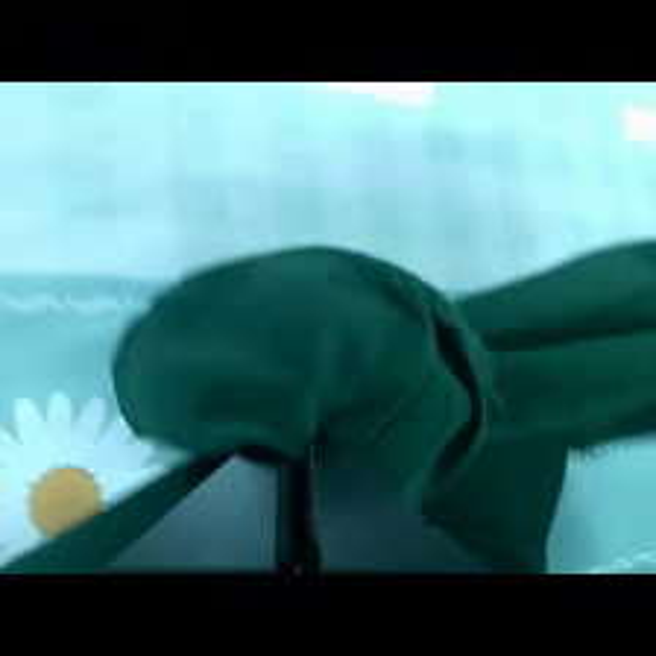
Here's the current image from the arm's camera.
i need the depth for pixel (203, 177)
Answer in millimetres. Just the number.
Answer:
470
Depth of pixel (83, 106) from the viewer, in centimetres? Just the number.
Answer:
44.0
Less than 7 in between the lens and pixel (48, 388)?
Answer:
no
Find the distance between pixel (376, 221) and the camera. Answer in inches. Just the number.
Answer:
21.2
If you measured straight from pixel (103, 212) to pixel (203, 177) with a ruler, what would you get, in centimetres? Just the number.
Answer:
7.6
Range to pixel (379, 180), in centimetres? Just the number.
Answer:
55.0
